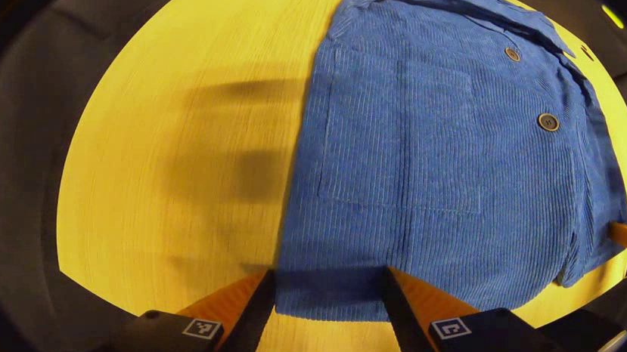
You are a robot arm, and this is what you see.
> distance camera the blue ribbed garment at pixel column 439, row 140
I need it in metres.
0.143 metres.
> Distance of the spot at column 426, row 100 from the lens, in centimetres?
15.1 centimetres.
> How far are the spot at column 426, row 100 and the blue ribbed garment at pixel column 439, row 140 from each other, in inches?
1.4 inches.
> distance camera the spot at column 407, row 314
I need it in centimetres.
8.7 centimetres.
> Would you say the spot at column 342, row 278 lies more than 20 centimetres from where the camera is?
No.
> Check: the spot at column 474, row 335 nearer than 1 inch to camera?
No.
